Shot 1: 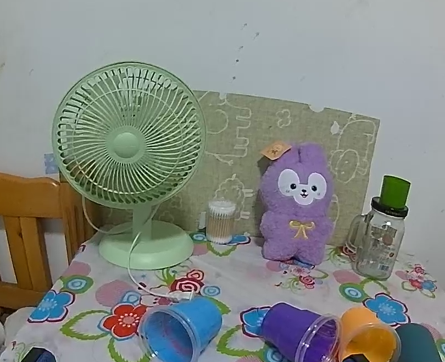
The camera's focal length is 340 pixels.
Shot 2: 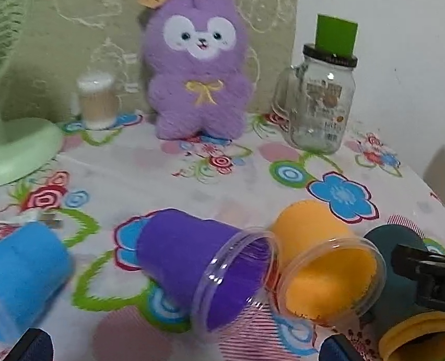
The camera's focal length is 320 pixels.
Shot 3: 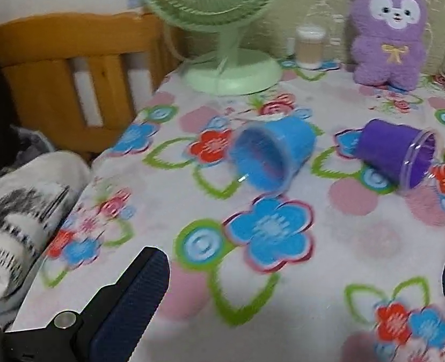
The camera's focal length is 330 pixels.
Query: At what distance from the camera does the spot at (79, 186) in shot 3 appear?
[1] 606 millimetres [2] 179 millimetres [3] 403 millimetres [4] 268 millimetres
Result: 1
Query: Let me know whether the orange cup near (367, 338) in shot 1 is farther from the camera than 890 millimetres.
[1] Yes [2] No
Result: 2
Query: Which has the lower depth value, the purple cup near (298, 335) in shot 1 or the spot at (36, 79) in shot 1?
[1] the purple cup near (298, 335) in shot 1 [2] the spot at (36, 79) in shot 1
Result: 1
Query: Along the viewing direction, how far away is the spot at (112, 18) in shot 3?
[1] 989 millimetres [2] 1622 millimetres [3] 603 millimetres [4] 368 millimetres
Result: 3
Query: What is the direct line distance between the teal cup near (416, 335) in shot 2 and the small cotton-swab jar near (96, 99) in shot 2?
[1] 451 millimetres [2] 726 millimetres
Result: 1
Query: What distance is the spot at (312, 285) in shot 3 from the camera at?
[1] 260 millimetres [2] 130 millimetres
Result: 1
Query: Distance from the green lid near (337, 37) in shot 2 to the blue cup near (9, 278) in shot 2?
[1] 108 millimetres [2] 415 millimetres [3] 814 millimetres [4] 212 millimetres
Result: 2
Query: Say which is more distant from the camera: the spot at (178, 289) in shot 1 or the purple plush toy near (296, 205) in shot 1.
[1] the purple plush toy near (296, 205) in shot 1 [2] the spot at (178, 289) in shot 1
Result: 1
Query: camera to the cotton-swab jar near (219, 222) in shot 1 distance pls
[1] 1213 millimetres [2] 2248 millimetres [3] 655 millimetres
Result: 3
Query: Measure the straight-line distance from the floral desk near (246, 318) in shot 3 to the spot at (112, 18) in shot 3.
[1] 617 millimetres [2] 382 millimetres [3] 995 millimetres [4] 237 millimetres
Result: 1
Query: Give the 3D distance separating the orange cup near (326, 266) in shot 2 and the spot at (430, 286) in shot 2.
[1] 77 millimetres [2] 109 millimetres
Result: 2
